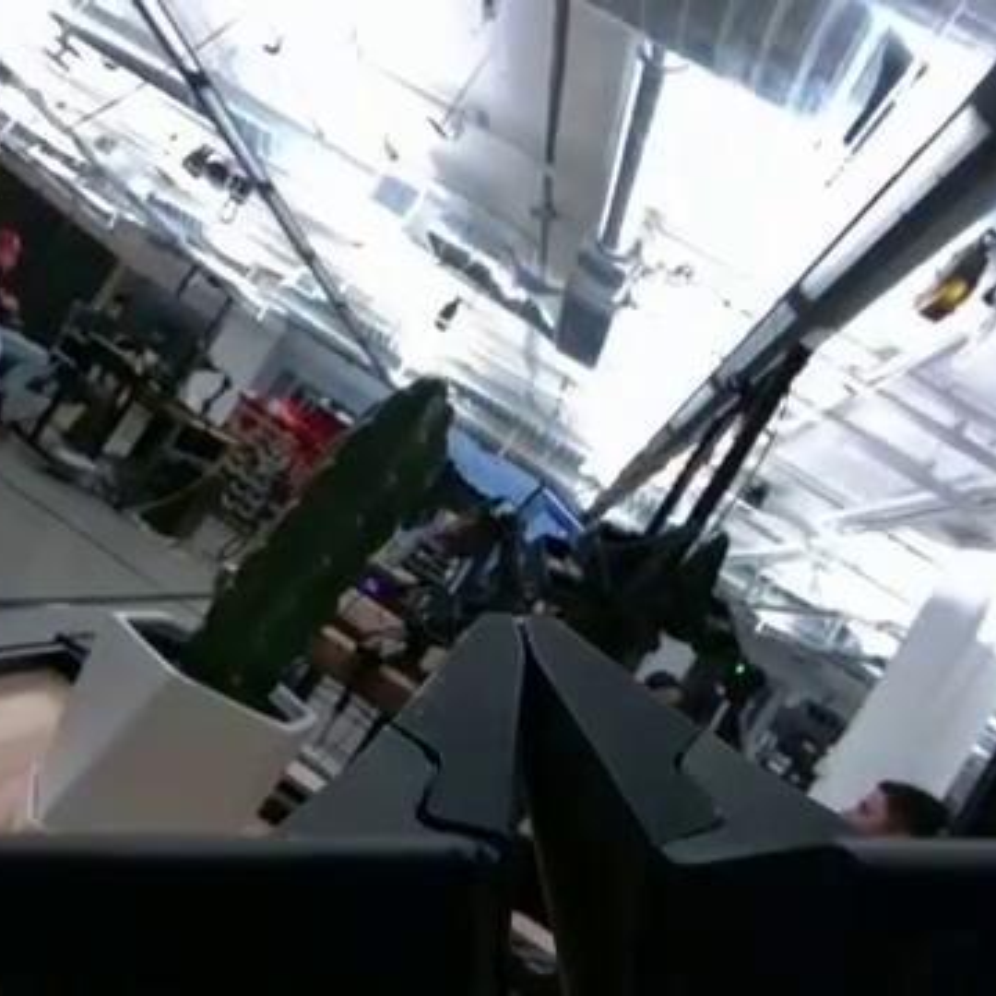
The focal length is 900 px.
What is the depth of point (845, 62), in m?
2.455
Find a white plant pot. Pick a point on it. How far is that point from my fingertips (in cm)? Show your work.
Where the fingertips would meet: at (534, 662), depth: about 11.0 cm
White plant pot: at (164, 762), depth: about 50.4 cm
Ahead = object depth - fingertip depth = 50.4 - 11.0 = 39.4 cm
Right of the fingertips: about -17.2 cm
Down from the fingertips: about 12.6 cm
Total distance = sqrt(ahead^2 + right^2 + down^2) = sqrt(39.4^2 + (-17.2)^2 + 12.6^2) = 44.8 cm
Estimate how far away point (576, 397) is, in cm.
543.1
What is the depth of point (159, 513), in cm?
578.7
